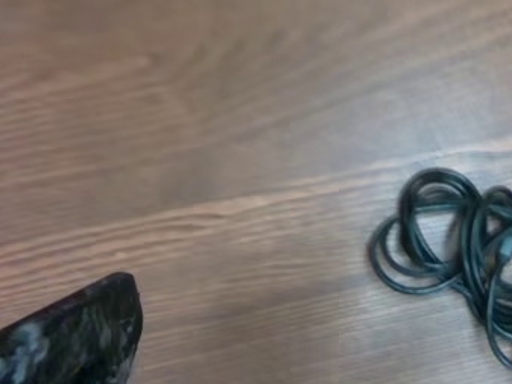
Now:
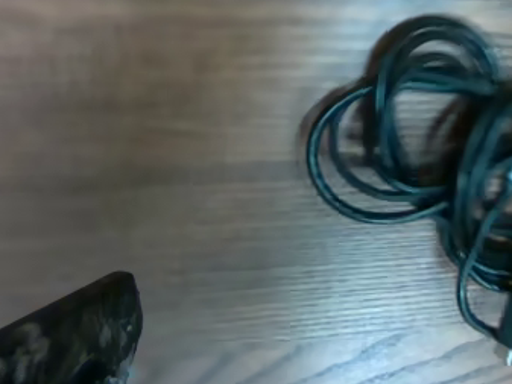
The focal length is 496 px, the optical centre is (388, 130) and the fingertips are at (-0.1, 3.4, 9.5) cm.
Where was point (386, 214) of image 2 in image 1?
[425, 287]
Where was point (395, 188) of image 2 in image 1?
[426, 268]
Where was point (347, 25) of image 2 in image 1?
[380, 185]
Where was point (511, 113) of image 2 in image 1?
[486, 211]
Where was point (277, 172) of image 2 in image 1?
[356, 281]
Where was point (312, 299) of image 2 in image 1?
[392, 374]
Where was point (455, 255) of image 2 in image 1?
[482, 318]
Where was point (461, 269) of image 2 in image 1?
[486, 326]
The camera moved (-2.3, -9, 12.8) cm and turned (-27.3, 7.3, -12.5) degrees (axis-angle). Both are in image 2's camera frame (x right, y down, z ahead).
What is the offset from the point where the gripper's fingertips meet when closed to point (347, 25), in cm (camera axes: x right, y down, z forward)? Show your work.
In image 1: (380, 185)
Lens distortion: small
With the camera's turn undone = (380, 185) rotated by (27.3, -7.3, 12.5) degrees = (328, -70)
Disparity in y = -70 - 25 = -95 px
Pixels from centre = -70 - 130 = -200 px
Depth = (focal length × move down - pixels from centre × move ahead) / disparity = (496 × (-9) - (-200) × 12.8) / (-95) = (-4464 - (-2560)) / (-95) = -1904 / (-95) = 20.0 cm
Right of the camera = (x - centre x) × depth / focal length = (347 - 388) × 20.0 / 496 = -1.7 cm
Down from the camera = (y - centre y) × depth / focal length = (25 - 130) × 20.0 / 496 = -4.2 cm
Offset = (right, down, depth) - fingertips = (-1.7, -4.2, 20.0) - (-0.1, 3.4, 9.5) = (-1.6, -7.6, 10.5) cm
Between the fingers? no
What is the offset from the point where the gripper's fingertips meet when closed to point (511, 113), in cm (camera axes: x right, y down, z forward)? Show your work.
In image 1: (486, 211)
Lens distortion: small
With the camera's turn undone = (486, 211) rotated by (27.3, -7.3, 12.5) degrees = (429, -16)
Disparity in y = -16 - 113 = -129 px
Pixels from centre = -16 - 130 = -146 px
Depth = (focal length × move down - pixels from centre × move ahead) / disparity = (496 × (-9) - (-146) × 12.8) / (-129) = (-4464 - (-1868.8)) / (-129) = -2595.2 / (-129) = 20.1 cm
Right of the camera = (x - centre x) × depth / focal length = (511 - 388) × 20.1 / 496 = 5.0 cm
Down from the camera = (y - centre y) × depth / focal length = (113 - 130) × 20.1 / 496 = -0.7 cm
Offset = (right, down, depth) - fingertips = (5.0, -0.7, 20.1) - (-0.1, 3.4, 9.5) = (5.1, -4.1, 10.6) cm
Between the fingers? no
